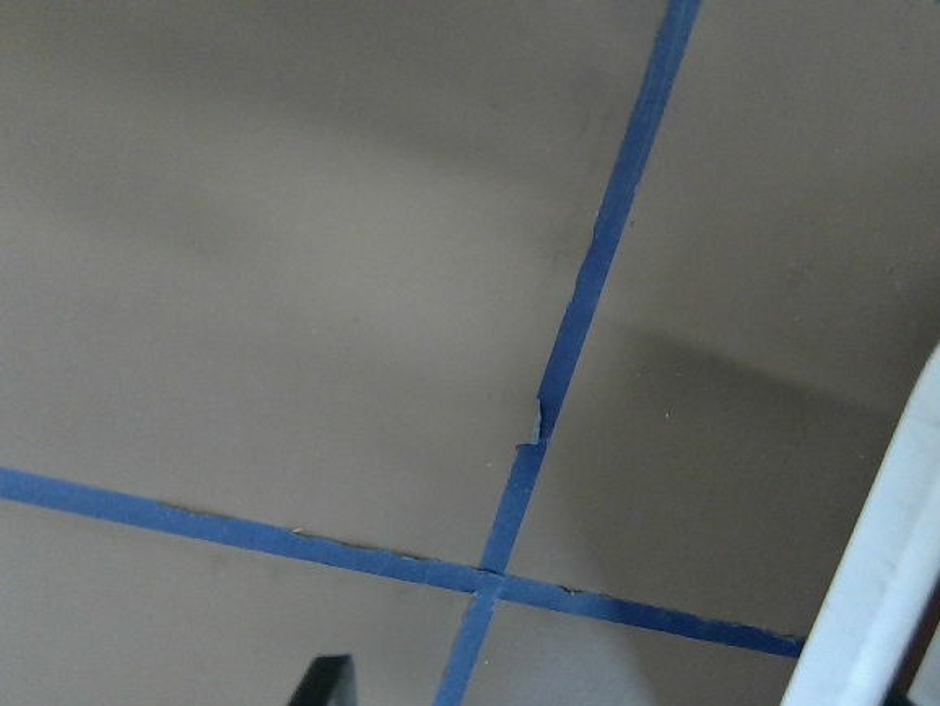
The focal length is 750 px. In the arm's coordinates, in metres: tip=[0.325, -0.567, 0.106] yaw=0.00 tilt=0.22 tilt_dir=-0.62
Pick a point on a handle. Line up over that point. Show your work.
Handle: pixel (911, 521)
Going straight down, the gripper lands at: (501, 490)
Offset right in the picture: about 0.070 m
Offset up in the picture: about 0.030 m, ignoring height (the point only appears below the landing spot because of the viewpoint)
Picture right, in the arm's axes = (cos(yaw), sin(yaw)) = (cos(0.00), sin(0.00)) = (1.000, 0.000)
Picture up, in the arm's axes = (-sin(yaw), cos(yaw)) = (0.000, 1.000)
Move = offset right * picture right + offset up * picture up = 0.070 * (1.000, 0.000) + 0.030 * (0.000, 1.000) = (0.070, 0.030) m
Goal = tip + move = (0.325, -0.567) + (0.070, 0.030) = (0.395, -0.537) m
Length of the move = sqrt(0.070^2 + 0.030^2) = 0.076 m
Lined up before moving (within 0.02 m)? 0.076 >= 0.02, so no
